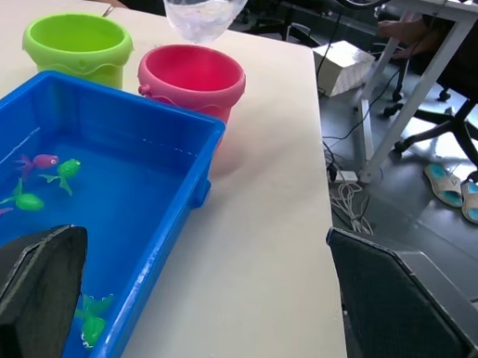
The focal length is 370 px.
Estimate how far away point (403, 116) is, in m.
1.29
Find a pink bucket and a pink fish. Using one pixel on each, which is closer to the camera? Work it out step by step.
Pink bucket: pixel (194, 78), depth ≈ 43.0 cm
Pink fish: pixel (42, 161), depth ≈ 34.8 cm
Depths: 34.8 < 43.0
Closer: pink fish
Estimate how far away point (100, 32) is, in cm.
43.8
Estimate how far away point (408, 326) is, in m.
0.07
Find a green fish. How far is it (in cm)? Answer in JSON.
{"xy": [68, 169], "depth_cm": 34.1}
